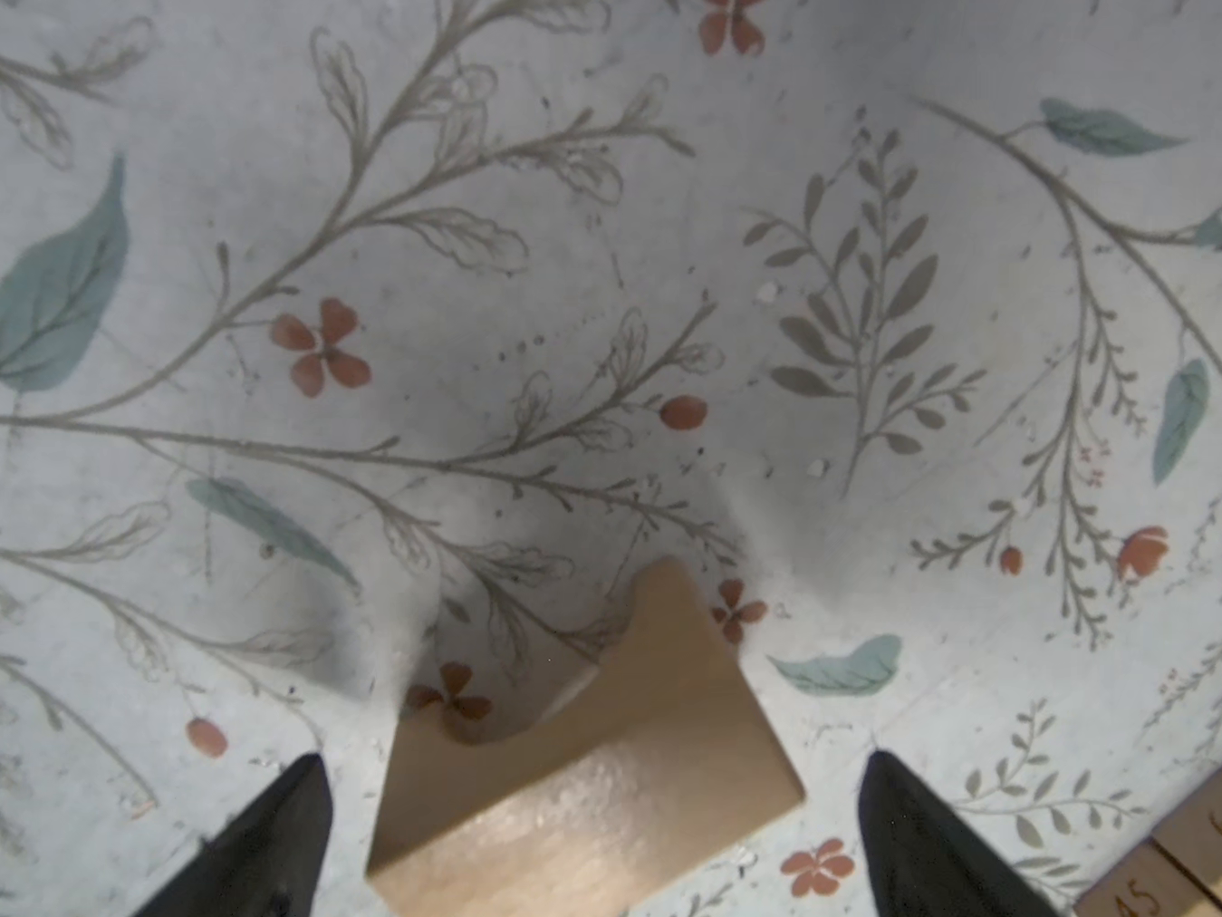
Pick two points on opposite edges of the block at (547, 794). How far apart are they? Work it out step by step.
Actual size ~ 5.9 cm
Edge pixels: (381, 896), (744, 675)
Size in pixels = sqrt((744 - 381)**2 + (896 - 675)**2) = 425 px
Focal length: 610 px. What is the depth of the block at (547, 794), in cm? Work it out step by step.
Distance = focal length * actual size / size in pixels = 610 * 5.9 / 425 = 8.5 cm
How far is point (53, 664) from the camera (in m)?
0.10
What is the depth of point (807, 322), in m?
0.10
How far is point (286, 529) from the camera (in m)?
0.10
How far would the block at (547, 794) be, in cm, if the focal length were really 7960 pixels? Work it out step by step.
Distance = focal length * actual size / size in pixels = 7960 * 5.9 / 425 = 110.5 cm
